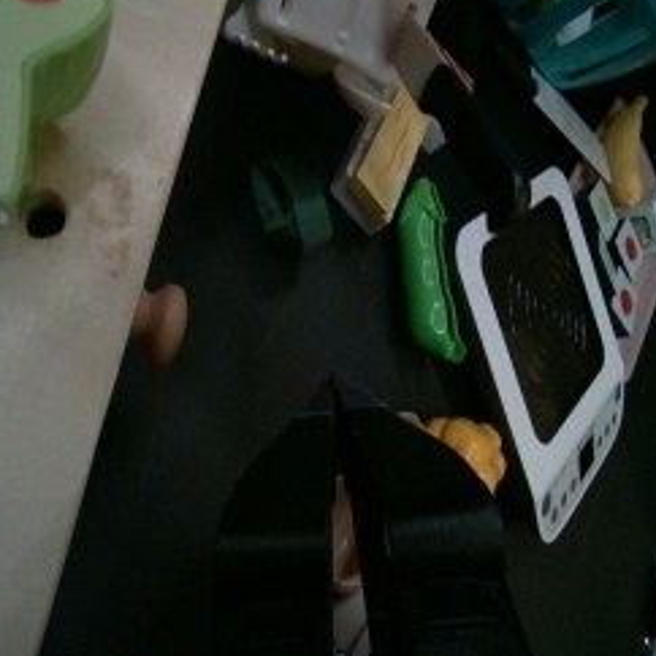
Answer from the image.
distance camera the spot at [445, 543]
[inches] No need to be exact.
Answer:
Maybe 3 inches.
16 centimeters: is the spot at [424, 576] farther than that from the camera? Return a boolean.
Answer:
False
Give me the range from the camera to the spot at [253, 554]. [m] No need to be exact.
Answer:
Looks like 0.07 meters.
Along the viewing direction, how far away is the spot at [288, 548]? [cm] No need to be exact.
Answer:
It's 7 centimeters away.
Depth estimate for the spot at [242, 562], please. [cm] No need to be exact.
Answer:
Approximately 7 centimeters.
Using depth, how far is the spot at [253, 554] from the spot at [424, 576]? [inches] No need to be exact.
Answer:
Best guess: 1 inch.
